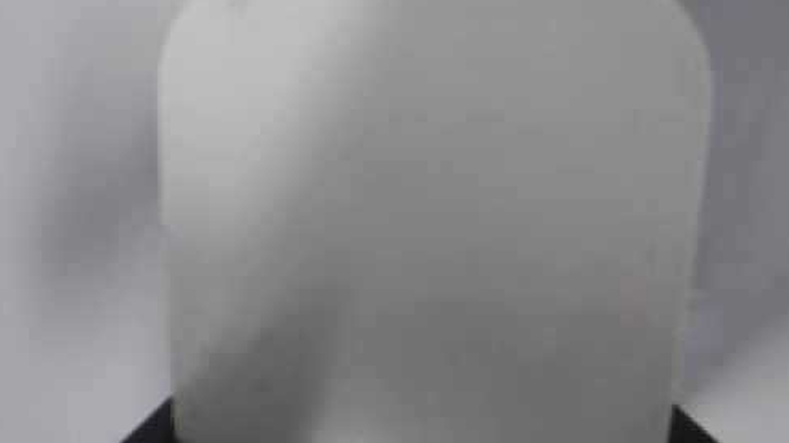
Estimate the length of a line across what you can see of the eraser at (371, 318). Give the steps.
True span ≈ 6.0 cm
Opposite edges: (169, 318), (683, 318)
Span in pixels = 683 - 169 = 514 px
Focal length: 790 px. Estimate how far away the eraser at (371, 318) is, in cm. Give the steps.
Distance = focal length × true span / span in pixels = 790 × 6.0 / 514 = 9.2 cm
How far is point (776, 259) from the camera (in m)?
0.120
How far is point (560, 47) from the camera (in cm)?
8.4
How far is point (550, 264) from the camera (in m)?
0.089
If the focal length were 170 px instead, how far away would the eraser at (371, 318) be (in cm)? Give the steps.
Distance = focal length × true span / span in pixels = 170 × 6.0 / 514 = 2.0 cm
